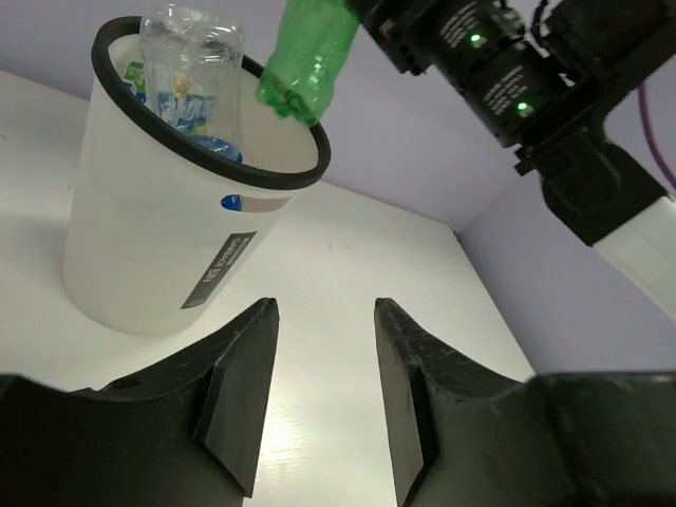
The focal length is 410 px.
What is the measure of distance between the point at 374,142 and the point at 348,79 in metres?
0.153

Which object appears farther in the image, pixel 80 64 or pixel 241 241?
pixel 80 64

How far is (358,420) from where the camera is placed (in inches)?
19.76

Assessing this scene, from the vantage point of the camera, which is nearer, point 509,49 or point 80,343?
point 509,49

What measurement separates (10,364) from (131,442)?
38.0cm

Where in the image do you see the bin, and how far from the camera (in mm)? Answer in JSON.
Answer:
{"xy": [138, 255], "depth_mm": 338}

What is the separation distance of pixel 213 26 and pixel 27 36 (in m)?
0.373

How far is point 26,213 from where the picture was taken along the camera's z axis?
42.7 cm

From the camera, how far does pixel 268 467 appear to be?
1.322 ft

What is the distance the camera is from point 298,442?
43.9 centimetres

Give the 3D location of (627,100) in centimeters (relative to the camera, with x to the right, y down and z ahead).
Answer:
(59.4, -32.8, 84.5)

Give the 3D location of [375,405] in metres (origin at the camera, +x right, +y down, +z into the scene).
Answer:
(0.045, 0.188, 0.534)

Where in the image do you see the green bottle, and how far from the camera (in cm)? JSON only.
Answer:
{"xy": [308, 58], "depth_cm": 32.0}

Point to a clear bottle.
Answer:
(191, 54)

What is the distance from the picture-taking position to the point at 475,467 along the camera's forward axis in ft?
0.169

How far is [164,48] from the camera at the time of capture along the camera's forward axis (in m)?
0.346

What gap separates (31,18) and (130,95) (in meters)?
0.433

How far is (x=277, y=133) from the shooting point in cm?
40.5

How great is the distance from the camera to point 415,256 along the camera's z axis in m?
0.852

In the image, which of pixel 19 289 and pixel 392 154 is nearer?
pixel 19 289
